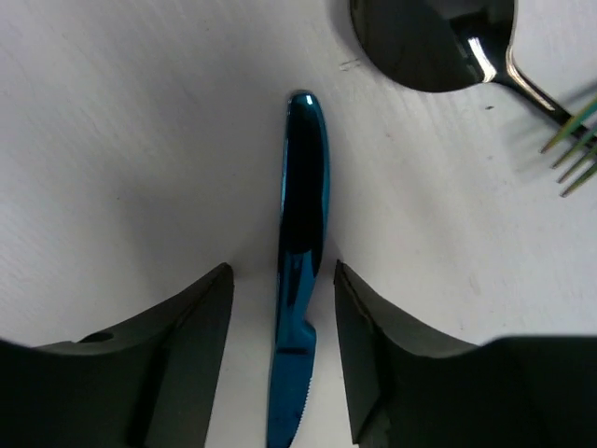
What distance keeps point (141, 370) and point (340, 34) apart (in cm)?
10.0

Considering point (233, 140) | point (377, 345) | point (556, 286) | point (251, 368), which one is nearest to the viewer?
point (377, 345)

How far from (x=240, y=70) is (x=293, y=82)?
0.017m

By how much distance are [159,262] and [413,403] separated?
4.71 inches

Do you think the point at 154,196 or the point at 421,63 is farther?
the point at 154,196

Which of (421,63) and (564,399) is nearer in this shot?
(564,399)

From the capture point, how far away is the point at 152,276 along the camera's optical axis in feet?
0.500

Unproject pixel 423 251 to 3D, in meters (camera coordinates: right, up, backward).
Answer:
(0.049, -0.009, -0.145)

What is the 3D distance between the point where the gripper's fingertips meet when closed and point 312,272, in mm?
12

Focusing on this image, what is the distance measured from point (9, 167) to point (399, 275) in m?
0.151

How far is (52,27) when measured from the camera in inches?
4.14

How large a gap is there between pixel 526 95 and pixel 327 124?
0.062m

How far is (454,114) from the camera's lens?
0.117 meters

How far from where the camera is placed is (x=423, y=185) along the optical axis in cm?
13.0

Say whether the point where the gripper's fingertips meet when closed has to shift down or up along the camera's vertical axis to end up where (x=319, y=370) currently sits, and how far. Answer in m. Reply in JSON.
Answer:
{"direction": "down", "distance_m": 0.053}

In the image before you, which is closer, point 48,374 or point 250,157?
point 48,374

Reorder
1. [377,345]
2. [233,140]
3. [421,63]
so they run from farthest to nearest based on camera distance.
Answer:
1. [233,140]
2. [421,63]
3. [377,345]

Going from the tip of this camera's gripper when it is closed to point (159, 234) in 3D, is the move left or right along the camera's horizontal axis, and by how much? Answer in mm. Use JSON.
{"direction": "left", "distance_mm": 48}

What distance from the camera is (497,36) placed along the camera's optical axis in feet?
0.317

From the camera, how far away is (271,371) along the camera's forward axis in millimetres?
176

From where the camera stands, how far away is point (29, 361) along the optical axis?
0.134 ft

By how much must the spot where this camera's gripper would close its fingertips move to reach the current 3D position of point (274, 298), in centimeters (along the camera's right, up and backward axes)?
(-0.4, -1.3, -0.8)

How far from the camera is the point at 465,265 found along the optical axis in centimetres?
14.8

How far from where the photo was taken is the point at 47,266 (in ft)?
0.493

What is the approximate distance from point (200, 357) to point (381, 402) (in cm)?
5.3

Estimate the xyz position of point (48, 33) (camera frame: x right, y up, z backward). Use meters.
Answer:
(-0.074, 0.058, -0.106)

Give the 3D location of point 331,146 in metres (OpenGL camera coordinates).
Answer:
(0.011, 0.028, -0.123)
